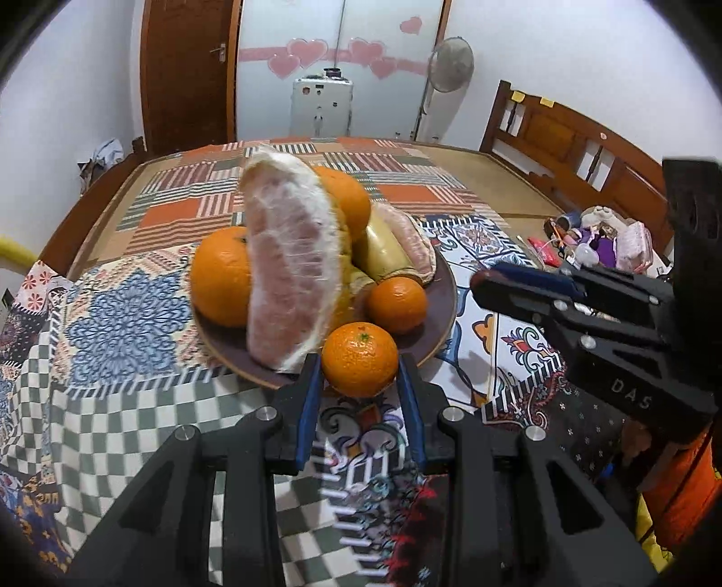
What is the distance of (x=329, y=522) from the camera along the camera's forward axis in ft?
0.326

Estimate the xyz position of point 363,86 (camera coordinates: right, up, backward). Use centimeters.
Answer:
(1.3, 148.8, -161.4)

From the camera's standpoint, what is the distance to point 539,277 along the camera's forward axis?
130 mm

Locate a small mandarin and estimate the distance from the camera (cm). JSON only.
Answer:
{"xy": [360, 359], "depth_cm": 10.3}

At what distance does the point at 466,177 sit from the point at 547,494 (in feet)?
3.820

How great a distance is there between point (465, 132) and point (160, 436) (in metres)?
2.057

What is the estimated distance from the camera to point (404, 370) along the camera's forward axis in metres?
0.102

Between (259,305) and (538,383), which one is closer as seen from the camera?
(259,305)

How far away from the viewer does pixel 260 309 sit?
0.132m

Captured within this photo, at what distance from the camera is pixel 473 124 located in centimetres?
149.7

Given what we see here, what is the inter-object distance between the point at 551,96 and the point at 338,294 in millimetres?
1586

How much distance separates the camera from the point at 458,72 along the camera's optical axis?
1.256 metres

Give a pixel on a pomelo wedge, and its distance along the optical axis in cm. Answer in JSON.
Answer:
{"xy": [291, 271], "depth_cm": 12.5}

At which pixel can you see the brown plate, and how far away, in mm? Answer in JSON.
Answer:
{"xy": [440, 316], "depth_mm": 178}

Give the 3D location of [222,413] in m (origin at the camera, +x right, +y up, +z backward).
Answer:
(-0.080, -0.070, -0.133)

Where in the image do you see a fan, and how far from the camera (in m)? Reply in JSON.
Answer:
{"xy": [449, 63], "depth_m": 1.193}

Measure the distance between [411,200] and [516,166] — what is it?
99.6 cm

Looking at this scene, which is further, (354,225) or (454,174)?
(454,174)

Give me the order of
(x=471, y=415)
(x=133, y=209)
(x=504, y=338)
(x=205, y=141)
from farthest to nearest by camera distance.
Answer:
(x=205, y=141), (x=133, y=209), (x=504, y=338), (x=471, y=415)

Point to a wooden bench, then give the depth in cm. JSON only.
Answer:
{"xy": [564, 136], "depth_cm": 90.5}

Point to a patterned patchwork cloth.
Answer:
(118, 316)

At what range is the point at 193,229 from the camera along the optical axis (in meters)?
0.543

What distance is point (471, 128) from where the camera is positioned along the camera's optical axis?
4.997 ft
